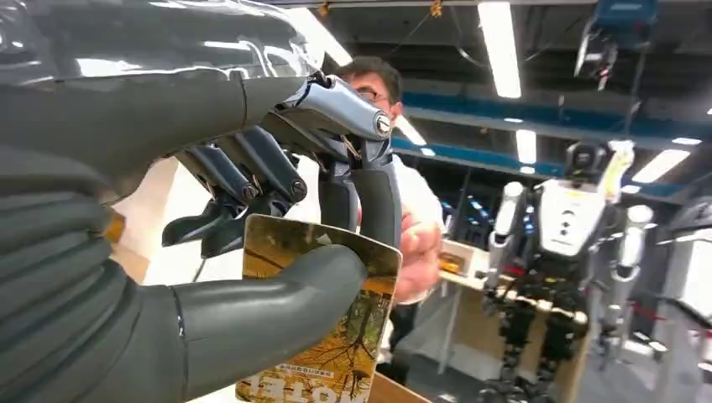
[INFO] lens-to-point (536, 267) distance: 1.64m
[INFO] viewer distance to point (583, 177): 1.64m
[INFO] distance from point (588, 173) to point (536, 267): 0.48m
